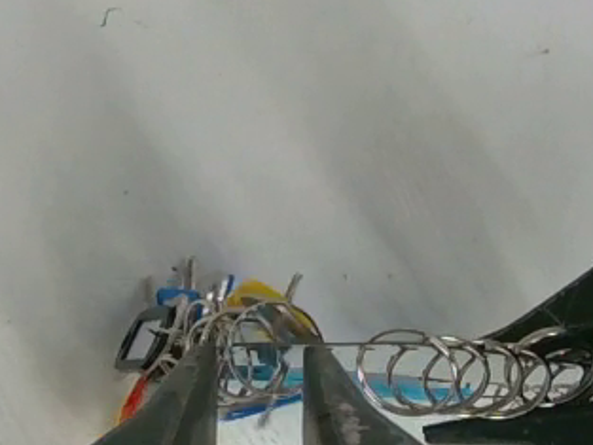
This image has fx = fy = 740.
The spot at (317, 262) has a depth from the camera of 297 mm.
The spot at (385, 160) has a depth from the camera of 319 mm.
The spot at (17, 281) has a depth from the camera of 251 mm.
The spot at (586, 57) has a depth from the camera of 376 mm.
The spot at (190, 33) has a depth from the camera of 294 mm.
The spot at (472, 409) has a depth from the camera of 190 mm.
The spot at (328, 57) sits 317 mm from the camera.
